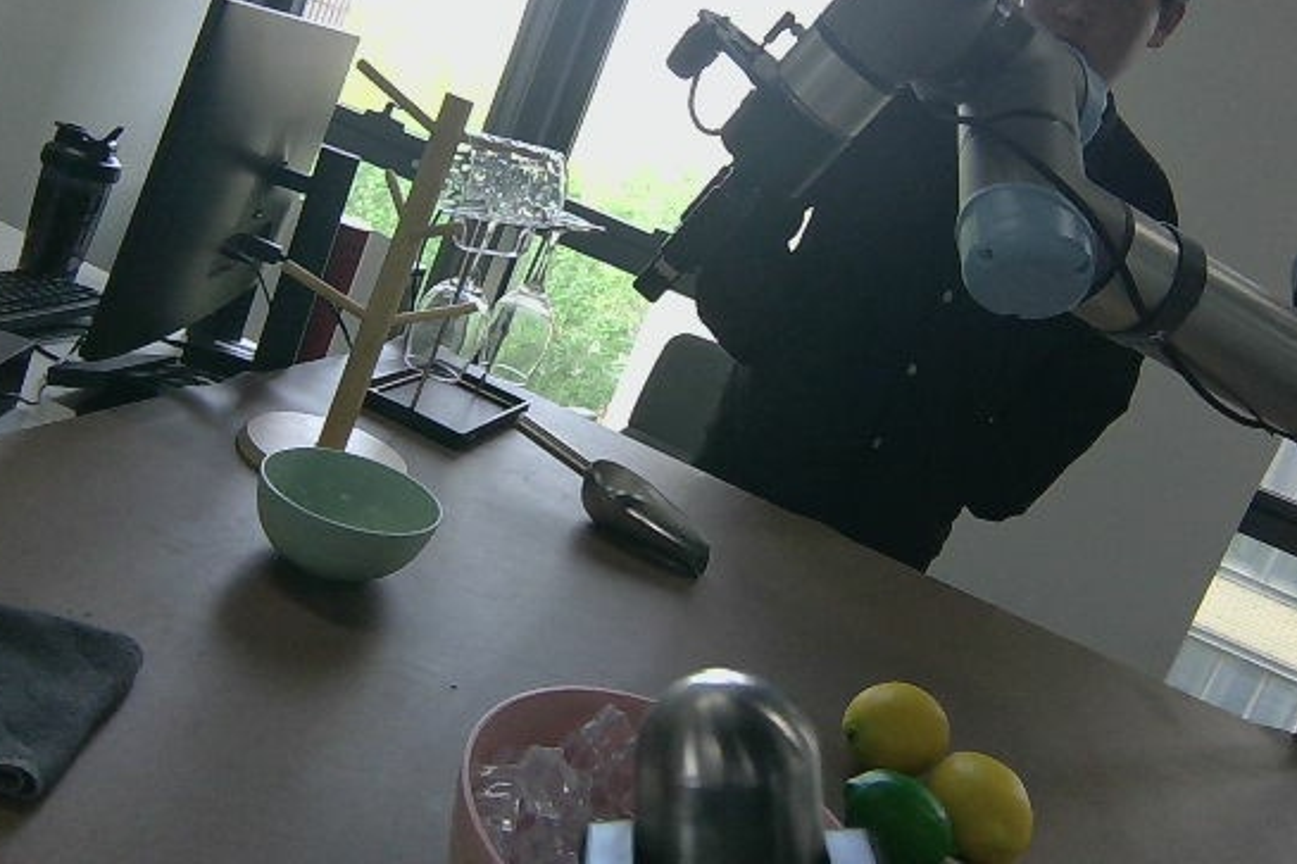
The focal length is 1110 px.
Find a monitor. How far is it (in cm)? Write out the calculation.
Pixel: (265, 72)
Endpoints: (163, 340), (288, 15)
Size in pixels = √((288 - 163)² + (340 - 15)²) = 348 px
True size ≈ 32.2 cm
Depth = focal length × true size / size in pixels = 1110 × 32.2 / 348 = 102.7 cm
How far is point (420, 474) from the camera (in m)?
1.027
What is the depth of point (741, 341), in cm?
139.5
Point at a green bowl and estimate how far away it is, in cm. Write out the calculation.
Pixel: (341, 531)
Endpoints: (258, 491), (427, 542)
Size in pixels = √((427 - 258)² + (542 - 491)²) = 177 px
True size ≈ 11.9 cm
Depth = focal length × true size / size in pixels = 1110 × 11.9 / 177 = 74.6 cm
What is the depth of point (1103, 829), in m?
0.871
